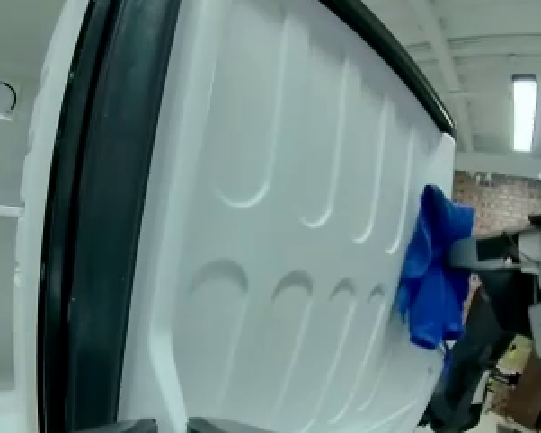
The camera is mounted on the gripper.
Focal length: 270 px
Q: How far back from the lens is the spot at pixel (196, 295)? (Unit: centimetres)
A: The camera is separated from the spot at pixel (196, 295) by 13.1 centimetres.
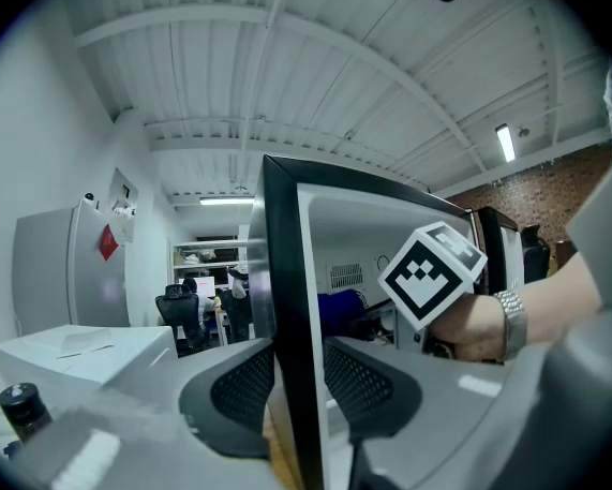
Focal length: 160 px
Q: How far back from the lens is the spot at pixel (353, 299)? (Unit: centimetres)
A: The camera is separated from the spot at pixel (353, 299) by 24.2 centimetres.
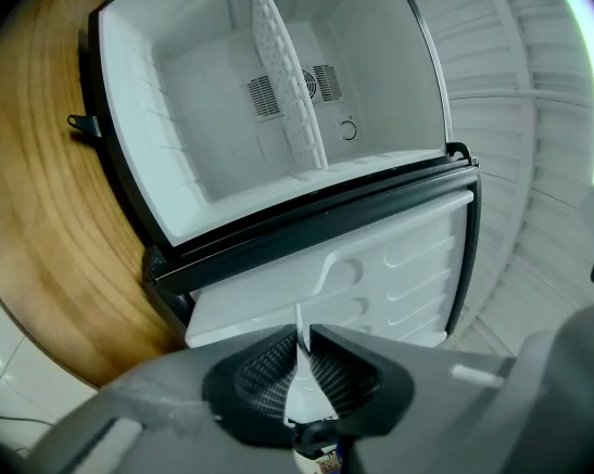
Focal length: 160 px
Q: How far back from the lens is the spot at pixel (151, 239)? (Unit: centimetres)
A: The camera is separated from the spot at pixel (151, 239) by 16.9 centimetres.
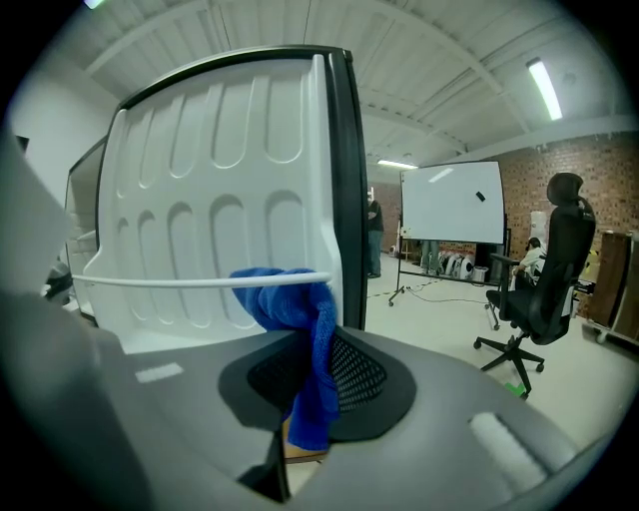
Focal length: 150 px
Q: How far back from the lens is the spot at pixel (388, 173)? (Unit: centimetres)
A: The camera is separated from the spot at pixel (388, 173) by 346.8 centimetres.
